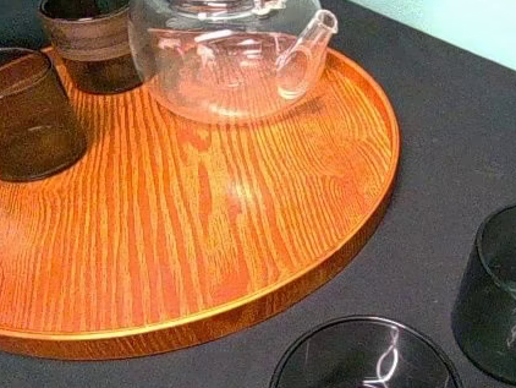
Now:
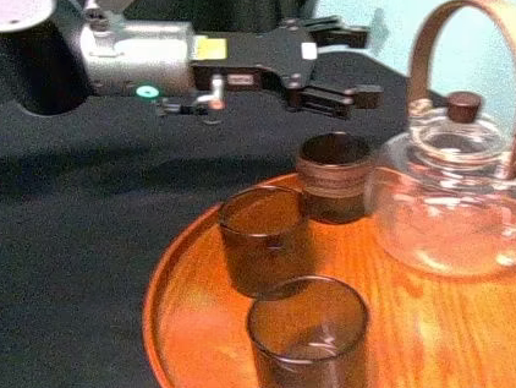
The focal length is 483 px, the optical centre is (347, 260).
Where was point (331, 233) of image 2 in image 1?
[109, 103]
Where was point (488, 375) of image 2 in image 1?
[277, 205]
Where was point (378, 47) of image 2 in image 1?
out of view
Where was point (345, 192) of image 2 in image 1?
[111, 52]
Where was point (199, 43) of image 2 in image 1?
out of view
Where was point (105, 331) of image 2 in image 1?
out of view
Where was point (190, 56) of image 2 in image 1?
out of view
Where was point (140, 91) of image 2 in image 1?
out of view
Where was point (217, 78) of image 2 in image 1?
out of view
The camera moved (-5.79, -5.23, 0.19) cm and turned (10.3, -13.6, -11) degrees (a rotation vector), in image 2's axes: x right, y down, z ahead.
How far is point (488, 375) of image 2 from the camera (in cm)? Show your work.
In image 1: (277, 205)
Lens distortion: small
Corrected for the turn = (277, 205) rotated by (-10.3, 13.6, 11) degrees = (395, 291)
Disparity in x = 395 - 488 = -93 px
Pixels from centre = 395 - 347 = 48 px
Depth = (focal length * move right - pixels from centre * move ahead) / disparity = (483 * (-5.79) - 48 * 0.19) / (-93) = (-2796.57 - 9.12) / (-93) = -2805.69 / (-93) = 30.2 cm
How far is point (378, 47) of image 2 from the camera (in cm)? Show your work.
In image 1: out of view, so can't triangulate
Depth ~ 82.5 cm
